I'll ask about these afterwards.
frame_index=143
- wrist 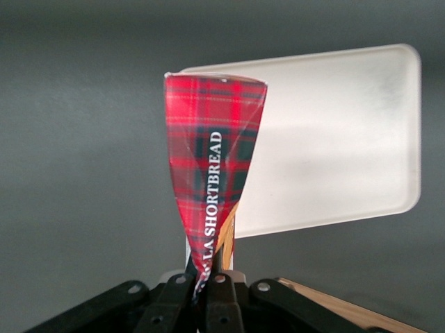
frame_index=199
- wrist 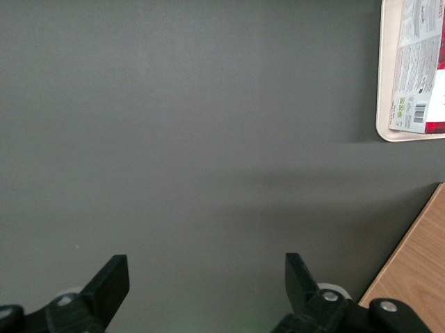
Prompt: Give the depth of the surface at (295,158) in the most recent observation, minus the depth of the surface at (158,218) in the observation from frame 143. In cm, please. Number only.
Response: 8.7

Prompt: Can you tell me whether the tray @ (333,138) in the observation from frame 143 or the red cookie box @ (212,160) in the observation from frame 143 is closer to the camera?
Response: red cookie box

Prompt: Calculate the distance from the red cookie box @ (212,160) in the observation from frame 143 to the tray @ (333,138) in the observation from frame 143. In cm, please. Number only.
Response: 36.3

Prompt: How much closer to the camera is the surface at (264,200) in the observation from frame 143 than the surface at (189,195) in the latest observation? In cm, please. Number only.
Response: 10.7

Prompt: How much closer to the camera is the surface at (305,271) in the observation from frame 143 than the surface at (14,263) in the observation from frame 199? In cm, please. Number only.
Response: 12.6

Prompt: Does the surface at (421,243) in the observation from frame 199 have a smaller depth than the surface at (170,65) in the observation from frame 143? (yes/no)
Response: No

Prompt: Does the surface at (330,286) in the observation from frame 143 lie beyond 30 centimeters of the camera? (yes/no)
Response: Yes

